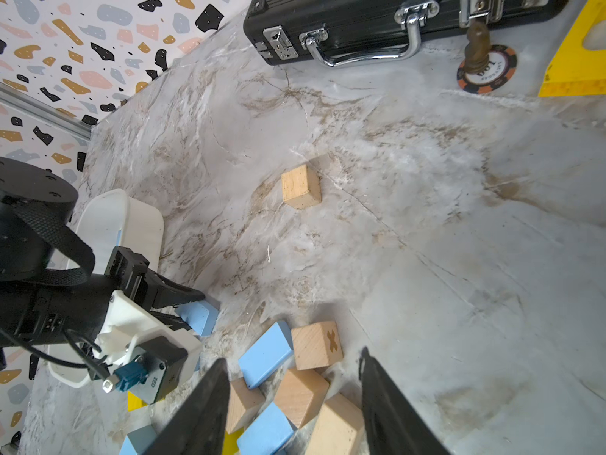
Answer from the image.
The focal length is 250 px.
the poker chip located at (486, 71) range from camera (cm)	21.1
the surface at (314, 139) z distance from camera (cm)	28.8
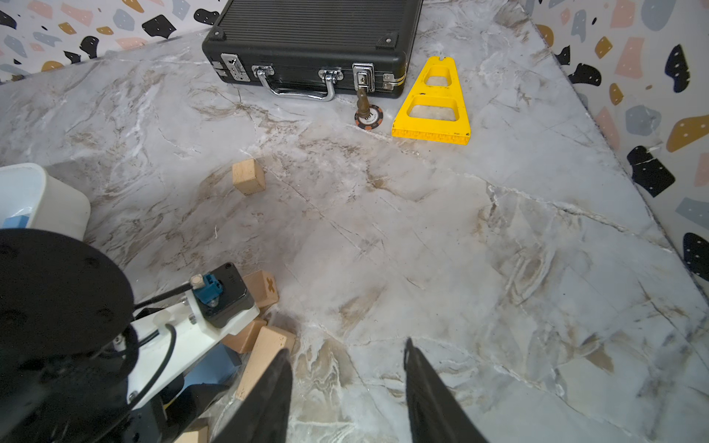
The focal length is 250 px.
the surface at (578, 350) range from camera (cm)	22.7
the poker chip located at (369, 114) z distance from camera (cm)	34.6
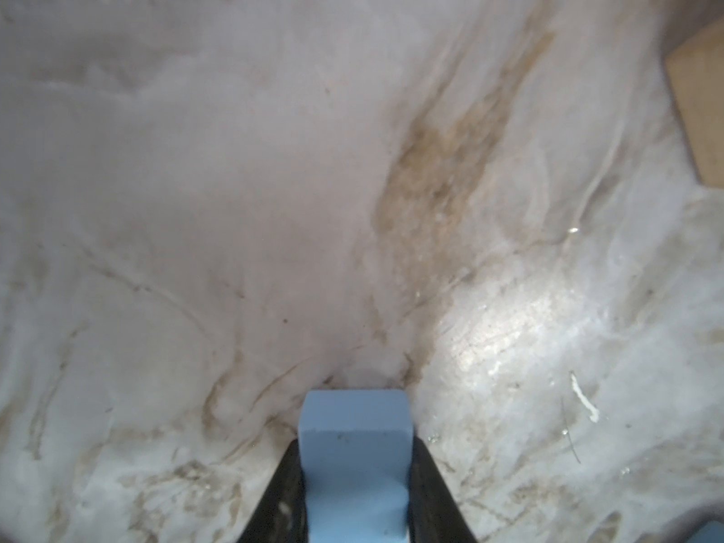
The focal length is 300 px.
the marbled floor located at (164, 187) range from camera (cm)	7.2
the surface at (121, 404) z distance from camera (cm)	9.0
